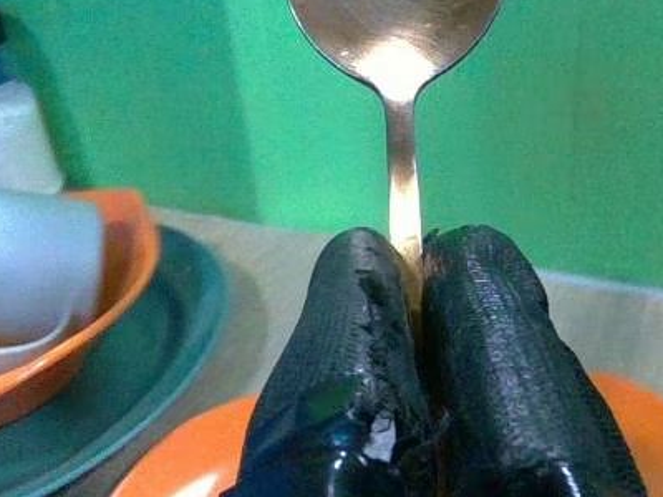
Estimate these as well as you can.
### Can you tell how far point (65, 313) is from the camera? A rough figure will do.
12 inches.

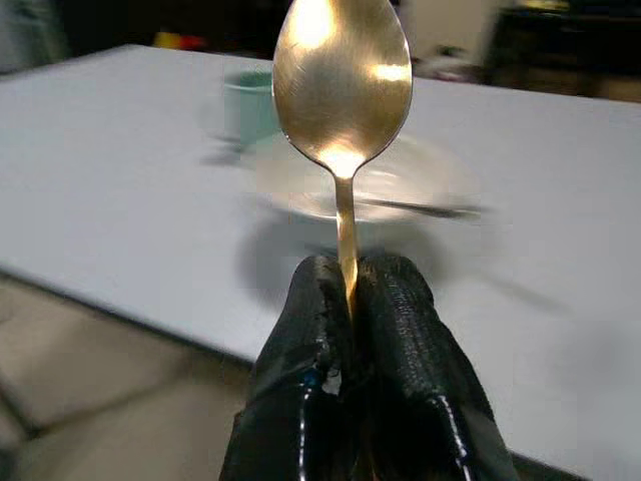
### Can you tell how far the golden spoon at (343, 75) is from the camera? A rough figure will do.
5 inches.

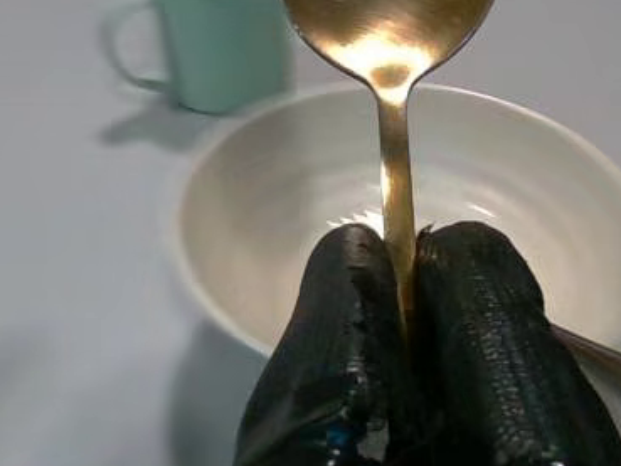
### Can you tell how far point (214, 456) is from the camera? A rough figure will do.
9 inches.

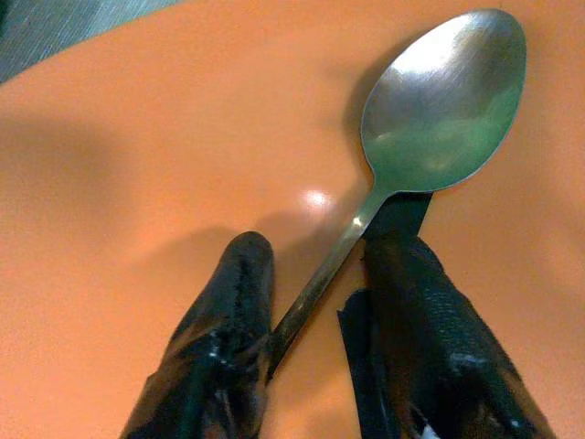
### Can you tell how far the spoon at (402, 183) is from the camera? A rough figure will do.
4 inches.

